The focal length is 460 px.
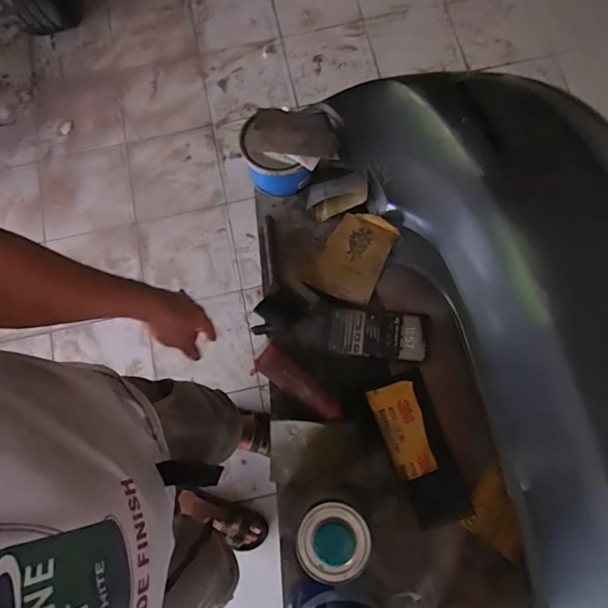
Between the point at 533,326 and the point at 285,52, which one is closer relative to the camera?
the point at 533,326

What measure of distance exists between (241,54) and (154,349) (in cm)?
107.2

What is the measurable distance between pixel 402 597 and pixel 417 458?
7.85 inches

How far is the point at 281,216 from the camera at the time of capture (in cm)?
84.2

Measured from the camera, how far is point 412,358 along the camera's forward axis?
752mm

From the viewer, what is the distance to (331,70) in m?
1.596

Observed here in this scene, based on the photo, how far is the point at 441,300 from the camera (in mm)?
743

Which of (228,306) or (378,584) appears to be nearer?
(378,584)

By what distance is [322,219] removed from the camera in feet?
2.714

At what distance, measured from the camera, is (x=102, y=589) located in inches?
11.42

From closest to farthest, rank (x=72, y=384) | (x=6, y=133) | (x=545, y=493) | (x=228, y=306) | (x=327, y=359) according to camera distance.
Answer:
(x=72, y=384) < (x=545, y=493) < (x=327, y=359) < (x=228, y=306) < (x=6, y=133)

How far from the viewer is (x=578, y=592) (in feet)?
2.015

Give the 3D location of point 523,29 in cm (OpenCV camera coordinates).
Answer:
(81.0, -101.3, 171.5)

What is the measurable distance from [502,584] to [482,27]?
166.8cm

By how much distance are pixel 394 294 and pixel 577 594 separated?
47.8 centimetres

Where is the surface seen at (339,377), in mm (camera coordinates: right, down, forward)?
(58, 120, 752)

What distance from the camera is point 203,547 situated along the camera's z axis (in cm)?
65.7

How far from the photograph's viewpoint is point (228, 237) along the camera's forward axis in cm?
147.3

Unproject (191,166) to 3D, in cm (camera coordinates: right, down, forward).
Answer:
(-37.9, -46.1, 156.0)

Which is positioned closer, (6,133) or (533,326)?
(533,326)

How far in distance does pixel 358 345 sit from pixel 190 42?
4.679 feet

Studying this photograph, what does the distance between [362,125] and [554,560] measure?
0.729m

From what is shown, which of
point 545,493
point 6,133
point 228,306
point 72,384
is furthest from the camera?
point 6,133
